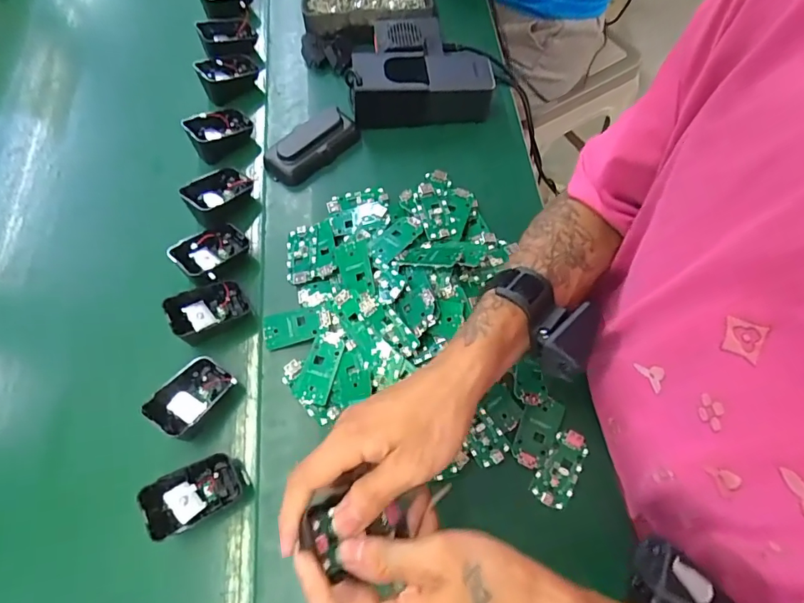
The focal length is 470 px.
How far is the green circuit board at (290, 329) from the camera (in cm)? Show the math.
Edges: (263, 326), (325, 312)
Real span ≈ 5.9 cm
Span in pixels = √((325 − 263)² + (326 − 312)²) = 64 px
Depth = focal length × real span ÷ span in pixels = 470 × 5.9 ÷ 64 = 43.3 cm
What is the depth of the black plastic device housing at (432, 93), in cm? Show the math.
Edges: (350, 90), (495, 86)
Real span ≈ 16.5 cm
Span in pixels = √((495 − 350)² + (90 − 86)²) = 145 px
Depth = focal length × real span ÷ span in pixels = 470 × 16.5 ÷ 145 = 53.5 cm
